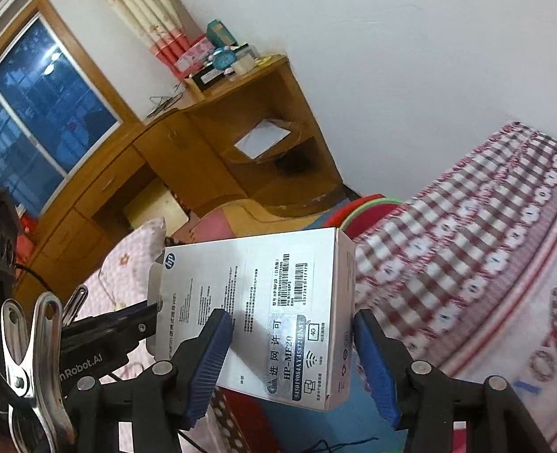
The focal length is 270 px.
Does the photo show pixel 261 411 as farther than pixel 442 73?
Yes

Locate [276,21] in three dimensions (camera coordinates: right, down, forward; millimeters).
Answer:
(-18, -683, 724)

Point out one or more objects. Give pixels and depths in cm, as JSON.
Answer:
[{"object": "checked bedspread", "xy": [493, 258], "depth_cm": 19.8}, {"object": "box", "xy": [258, 302], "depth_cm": 11.4}]

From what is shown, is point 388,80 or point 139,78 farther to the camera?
point 139,78

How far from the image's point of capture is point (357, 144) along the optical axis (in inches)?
35.55

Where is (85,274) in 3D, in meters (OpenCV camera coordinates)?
(-1.524, 0.347, 1.741)

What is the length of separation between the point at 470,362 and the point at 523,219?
161 mm

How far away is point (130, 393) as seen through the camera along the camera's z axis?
64 mm

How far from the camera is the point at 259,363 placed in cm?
10.6

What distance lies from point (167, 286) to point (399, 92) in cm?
60.1

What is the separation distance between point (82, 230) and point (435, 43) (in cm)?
210.5

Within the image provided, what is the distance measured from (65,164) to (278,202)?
1.902 m

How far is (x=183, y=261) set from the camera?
0.146 m

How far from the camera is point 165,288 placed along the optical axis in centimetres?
15.0

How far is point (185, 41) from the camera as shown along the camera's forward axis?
1.405 meters

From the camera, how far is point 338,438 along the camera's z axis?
713 millimetres

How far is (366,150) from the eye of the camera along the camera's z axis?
2.858 feet
